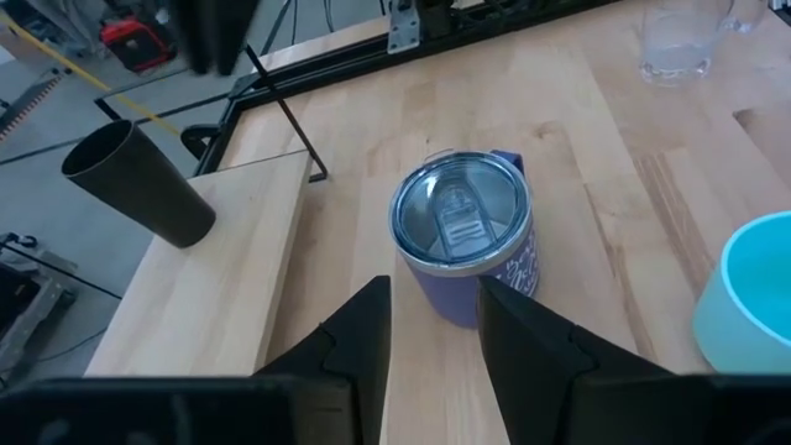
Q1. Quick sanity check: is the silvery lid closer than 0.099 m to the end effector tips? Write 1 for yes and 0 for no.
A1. 0

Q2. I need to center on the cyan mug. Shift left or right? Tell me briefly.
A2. Right.

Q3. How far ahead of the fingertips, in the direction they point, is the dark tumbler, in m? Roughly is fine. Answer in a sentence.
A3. That'd be 0.25 m.

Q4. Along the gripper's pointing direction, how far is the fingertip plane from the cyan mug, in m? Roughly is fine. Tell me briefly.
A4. Roughly 0.07 m ahead of the tips.

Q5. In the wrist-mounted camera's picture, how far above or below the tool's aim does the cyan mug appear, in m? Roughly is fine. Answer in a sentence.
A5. The cyan mug is 0.05 m down.

